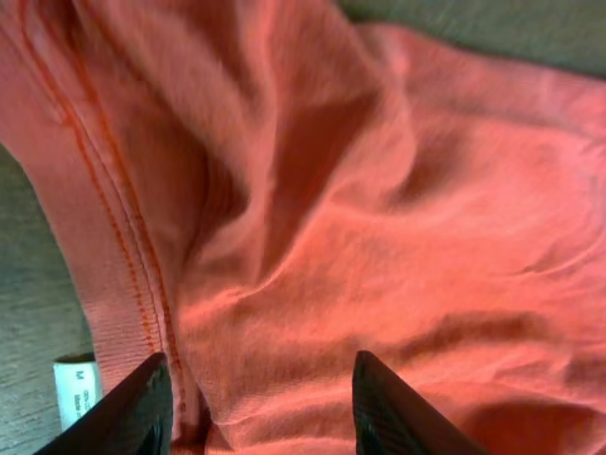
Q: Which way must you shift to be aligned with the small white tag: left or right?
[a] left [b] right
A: [a]
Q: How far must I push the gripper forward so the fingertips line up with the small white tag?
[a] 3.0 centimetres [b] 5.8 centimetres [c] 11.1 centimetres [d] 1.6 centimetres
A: [d]
